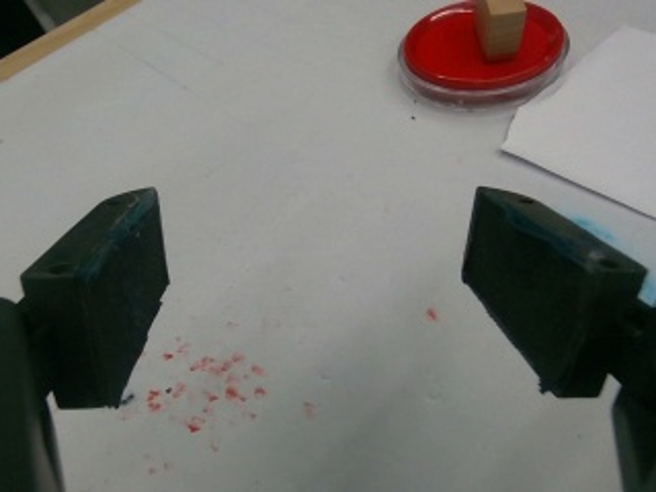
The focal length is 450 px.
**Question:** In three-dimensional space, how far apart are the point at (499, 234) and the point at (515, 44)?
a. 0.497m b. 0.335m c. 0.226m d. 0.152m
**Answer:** d

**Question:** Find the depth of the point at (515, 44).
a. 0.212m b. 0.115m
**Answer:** a

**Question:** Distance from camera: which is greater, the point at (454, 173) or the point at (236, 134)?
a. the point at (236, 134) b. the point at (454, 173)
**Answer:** a

